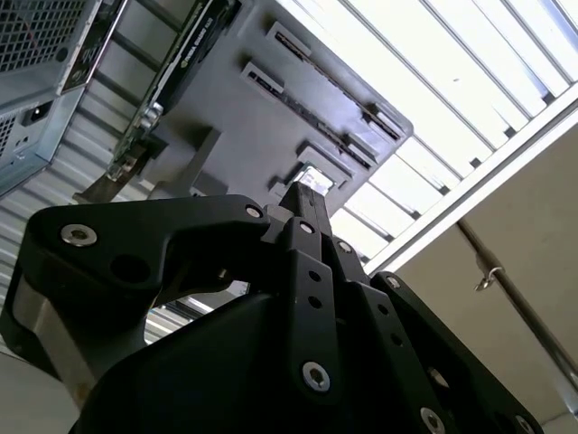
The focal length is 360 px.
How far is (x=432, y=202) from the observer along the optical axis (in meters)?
0.38

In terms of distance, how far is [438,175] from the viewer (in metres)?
0.36

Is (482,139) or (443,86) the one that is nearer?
(443,86)

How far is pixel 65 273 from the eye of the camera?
0.06 metres

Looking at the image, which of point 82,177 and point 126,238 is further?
point 82,177

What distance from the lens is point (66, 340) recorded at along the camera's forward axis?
2.53 inches

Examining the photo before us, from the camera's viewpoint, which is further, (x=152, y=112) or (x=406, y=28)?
(x=406, y=28)

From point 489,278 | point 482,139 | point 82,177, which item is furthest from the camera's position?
point 489,278

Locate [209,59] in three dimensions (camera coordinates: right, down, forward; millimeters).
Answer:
(-66, -133, 300)

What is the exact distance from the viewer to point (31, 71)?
218 mm

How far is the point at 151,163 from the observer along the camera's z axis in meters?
0.31

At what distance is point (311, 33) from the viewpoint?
0.951ft

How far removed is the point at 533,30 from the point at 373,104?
140 millimetres

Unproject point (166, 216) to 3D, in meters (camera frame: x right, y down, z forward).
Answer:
(-0.031, 0.000, 0.090)

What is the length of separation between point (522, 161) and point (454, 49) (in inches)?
5.37

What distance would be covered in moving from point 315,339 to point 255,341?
0.041 ft

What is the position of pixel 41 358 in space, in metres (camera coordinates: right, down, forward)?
(-0.052, 0.030, 0.074)

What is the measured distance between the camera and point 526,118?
333 millimetres

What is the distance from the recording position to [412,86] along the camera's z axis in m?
0.32

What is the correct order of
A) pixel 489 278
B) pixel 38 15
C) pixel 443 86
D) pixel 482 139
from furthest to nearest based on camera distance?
1. pixel 489 278
2. pixel 482 139
3. pixel 443 86
4. pixel 38 15

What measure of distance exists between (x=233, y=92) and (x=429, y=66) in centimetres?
17.2

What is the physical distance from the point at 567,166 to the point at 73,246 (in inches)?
45.78

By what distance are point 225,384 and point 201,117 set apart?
0.30m
